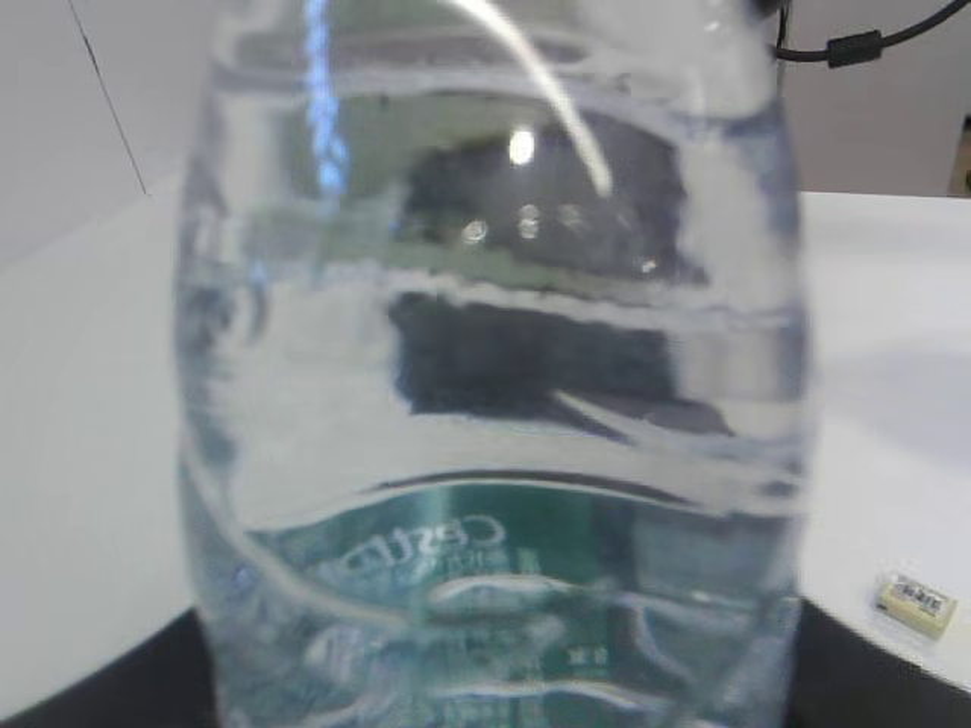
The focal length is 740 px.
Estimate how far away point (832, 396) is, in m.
0.545
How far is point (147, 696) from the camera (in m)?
0.065
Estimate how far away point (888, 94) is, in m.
1.764
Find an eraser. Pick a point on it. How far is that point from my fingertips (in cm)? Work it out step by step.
Where the fingertips would meet: pixel (500, 535), depth ≈ 12.0 cm
Eraser: pixel (914, 602), depth ≈ 39.2 cm
Ahead = object depth - fingertip depth = 39.2 - 12.0 = 27.2 cm
Right of the fingertips ≈ 22.0 cm
Down from the fingertips ≈ 10.6 cm
Distance = √(ahead² + right² + down²) = √(27.2² + 22.0² + 10.6²) = 36.6 cm
